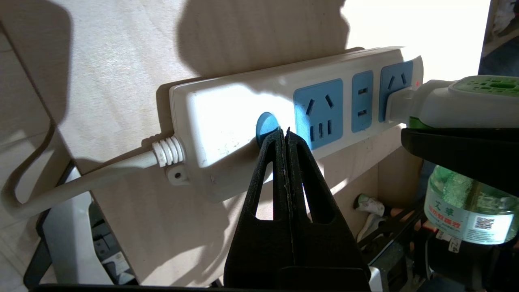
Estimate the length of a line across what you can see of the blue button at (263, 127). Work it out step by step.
Physical size ~ 1.5 cm
Edge pixels: (255, 136), (274, 116)
Apparent size = sqrt((274 - 255)**2 + (136 - 116)**2) = 28 px
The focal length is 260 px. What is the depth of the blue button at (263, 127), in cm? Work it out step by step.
Depth = focal length * physical size / apparent size = 260 * 1.5 / 28 = 13.9 cm
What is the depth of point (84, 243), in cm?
60.1
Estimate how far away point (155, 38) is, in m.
0.12
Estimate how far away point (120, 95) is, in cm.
12.2
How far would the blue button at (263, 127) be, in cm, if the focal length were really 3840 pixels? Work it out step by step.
Depth = focal length * physical size / apparent size = 3840 * 1.5 / 28 = 205.7 cm
